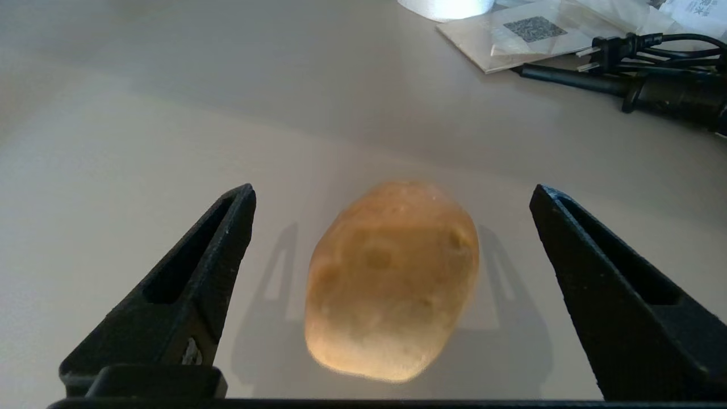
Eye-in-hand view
How far away does pixel (626, 286) sit from the point where this was shot? Tell me briefly. The z-distance from the camera to pixel (626, 286) is 8.1 centimeters.
Pixel (576, 74) or pixel (640, 374): which one is farther away from the camera? Use a full sentence. Between pixel (576, 74) and pixel (640, 374), the object deeper in the scene is pixel (576, 74).
Give me the range from the camera to pixel (651, 342). Use a full sentence. The distance from the camera to pixel (651, 342) comes out to 7.3 centimeters.
Pixel (638, 115) is how far from the camera? Use a full sentence. From the viewpoint of this photo, pixel (638, 115) is 25.6 centimeters away.
Tell me how far into the scene pixel (485, 52) sits, measured from the camera. Use a full sentence. Seen from the camera, pixel (485, 52) lies at a depth of 28.9 centimeters.
